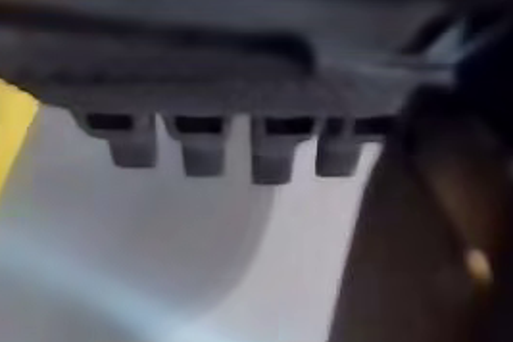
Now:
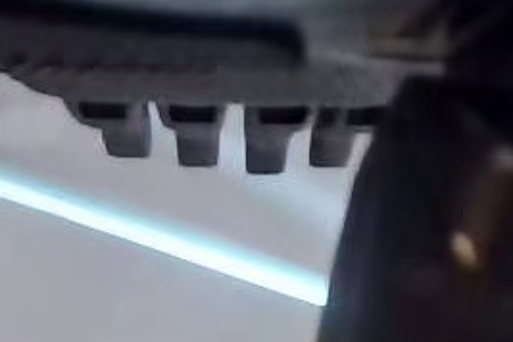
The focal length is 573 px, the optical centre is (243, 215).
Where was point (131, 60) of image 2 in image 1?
on the gripper
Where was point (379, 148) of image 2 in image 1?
on the gripper
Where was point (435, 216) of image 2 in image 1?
on the gripper
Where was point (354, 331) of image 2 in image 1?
on the gripper
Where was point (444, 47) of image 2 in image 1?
on the gripper
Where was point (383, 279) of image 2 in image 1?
on the gripper
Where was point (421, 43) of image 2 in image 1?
on the gripper
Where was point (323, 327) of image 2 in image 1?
on the gripper
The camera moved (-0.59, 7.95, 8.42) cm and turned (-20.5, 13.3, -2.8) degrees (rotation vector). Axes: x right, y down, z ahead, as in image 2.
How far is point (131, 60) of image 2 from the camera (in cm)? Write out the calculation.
Match in image 1: it moves with the camera, so can't triangulate
Estimated depth ≈ 6.2 cm
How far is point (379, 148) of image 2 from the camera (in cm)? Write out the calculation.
Match in image 1: it moves with the camera, so can't triangulate
Estimated depth ≈ 6.3 cm
